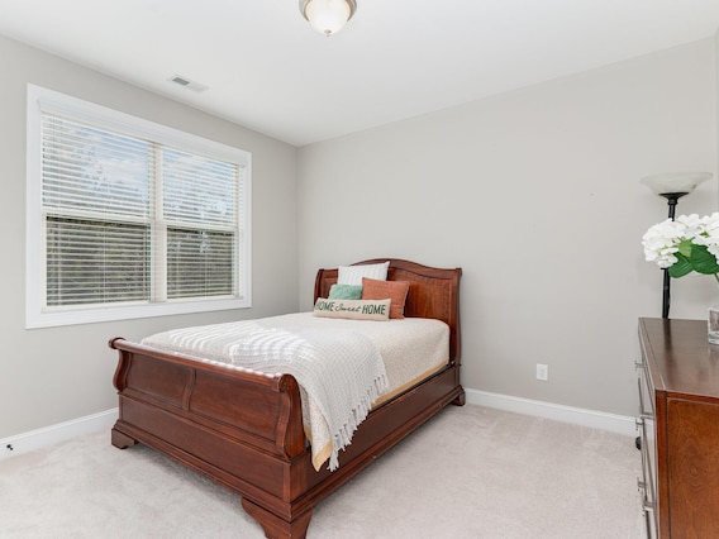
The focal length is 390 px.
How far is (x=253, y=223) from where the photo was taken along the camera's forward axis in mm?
3915

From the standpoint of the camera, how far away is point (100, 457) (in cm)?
230

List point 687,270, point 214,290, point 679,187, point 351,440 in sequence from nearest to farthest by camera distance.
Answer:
point 687,270 → point 351,440 → point 679,187 → point 214,290

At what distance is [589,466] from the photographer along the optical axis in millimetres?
2275

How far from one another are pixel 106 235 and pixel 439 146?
2.80m

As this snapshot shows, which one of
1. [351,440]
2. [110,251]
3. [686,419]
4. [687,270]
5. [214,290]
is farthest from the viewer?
[214,290]

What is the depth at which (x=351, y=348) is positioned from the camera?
2.01 metres

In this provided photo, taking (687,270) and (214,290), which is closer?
(687,270)

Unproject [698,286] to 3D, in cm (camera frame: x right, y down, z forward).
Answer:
(210, 11, 252)

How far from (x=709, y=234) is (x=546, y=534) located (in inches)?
53.0

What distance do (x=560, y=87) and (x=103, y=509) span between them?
3854 millimetres

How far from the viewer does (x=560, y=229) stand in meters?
2.97

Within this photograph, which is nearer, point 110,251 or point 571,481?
point 571,481

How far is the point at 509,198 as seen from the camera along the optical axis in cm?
317

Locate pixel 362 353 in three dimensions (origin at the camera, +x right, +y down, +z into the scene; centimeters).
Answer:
(1, 44, 206)

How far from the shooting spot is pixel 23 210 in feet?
7.80

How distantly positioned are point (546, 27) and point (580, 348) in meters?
2.14

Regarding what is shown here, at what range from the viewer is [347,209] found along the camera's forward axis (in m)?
4.08

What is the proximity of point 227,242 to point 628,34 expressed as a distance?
11.2ft

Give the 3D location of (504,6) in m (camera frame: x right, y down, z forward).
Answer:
(0.78, -1.43, 2.16)

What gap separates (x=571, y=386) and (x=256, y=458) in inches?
92.7

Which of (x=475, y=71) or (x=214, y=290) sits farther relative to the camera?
(x=214, y=290)

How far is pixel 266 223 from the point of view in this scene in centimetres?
406
